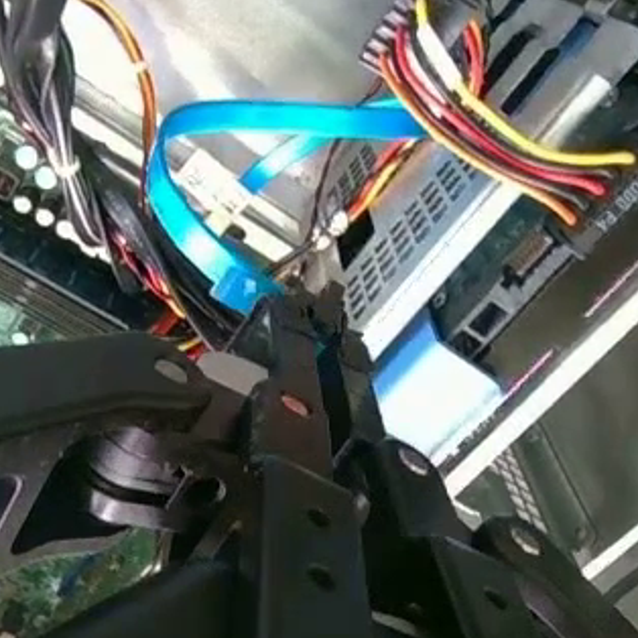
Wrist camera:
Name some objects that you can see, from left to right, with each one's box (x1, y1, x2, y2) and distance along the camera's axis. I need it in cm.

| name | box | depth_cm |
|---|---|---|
| black cable bundle | [81, 146, 242, 349] | 26.0 |
| blue flat cable | [240, 98, 398, 193] | 26.3 |

